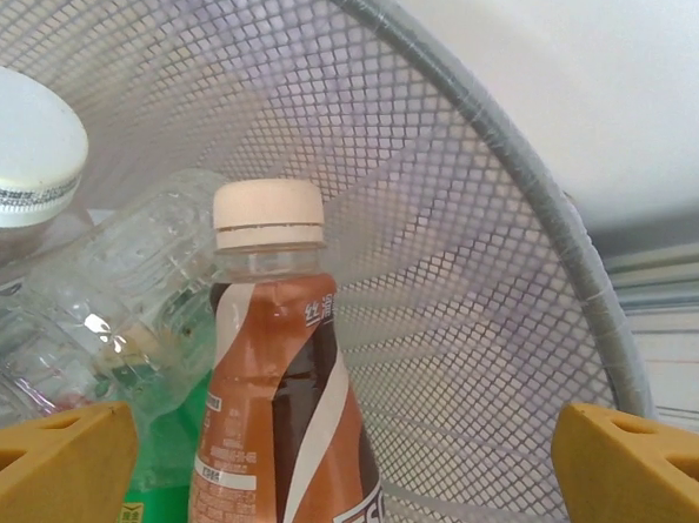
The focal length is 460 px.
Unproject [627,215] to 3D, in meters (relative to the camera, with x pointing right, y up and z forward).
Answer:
(0.314, 0.052, 0.526)

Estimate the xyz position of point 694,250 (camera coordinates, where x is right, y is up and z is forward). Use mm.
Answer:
(336, 10, 454)

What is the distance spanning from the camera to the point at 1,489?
2.38 inches

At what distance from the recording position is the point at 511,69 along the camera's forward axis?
39.9 cm

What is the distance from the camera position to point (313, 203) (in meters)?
0.131

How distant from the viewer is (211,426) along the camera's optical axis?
12.4 centimetres

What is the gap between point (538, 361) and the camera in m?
0.119

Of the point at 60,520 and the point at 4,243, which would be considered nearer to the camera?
the point at 60,520

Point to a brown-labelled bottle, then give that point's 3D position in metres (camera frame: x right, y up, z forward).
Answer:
[274, 401], at (-0.019, -0.036, 0.117)

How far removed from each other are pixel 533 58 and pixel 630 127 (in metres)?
0.113

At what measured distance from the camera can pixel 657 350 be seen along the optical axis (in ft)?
1.471

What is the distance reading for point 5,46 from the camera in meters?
0.107

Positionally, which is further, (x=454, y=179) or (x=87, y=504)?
(x=454, y=179)

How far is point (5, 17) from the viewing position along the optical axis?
100mm

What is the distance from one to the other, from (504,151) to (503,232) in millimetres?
20

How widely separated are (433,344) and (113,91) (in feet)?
0.386

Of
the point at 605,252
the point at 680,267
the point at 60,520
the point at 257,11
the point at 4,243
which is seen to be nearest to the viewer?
the point at 60,520

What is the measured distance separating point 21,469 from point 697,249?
547 mm
